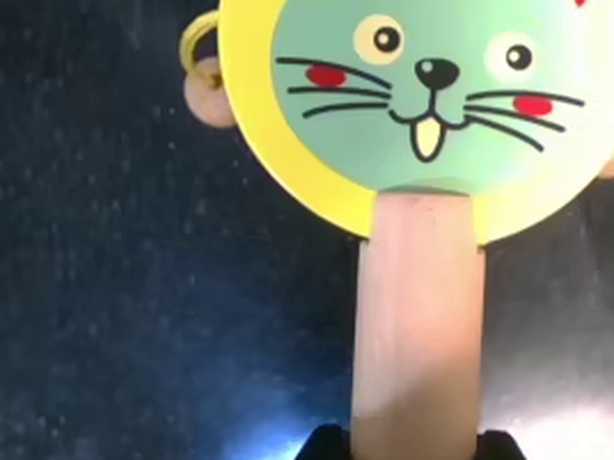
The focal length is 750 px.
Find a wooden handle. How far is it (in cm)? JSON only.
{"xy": [422, 262], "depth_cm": 8.5}
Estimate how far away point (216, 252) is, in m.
0.22
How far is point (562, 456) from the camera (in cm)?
21.8
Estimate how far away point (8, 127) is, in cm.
21.8
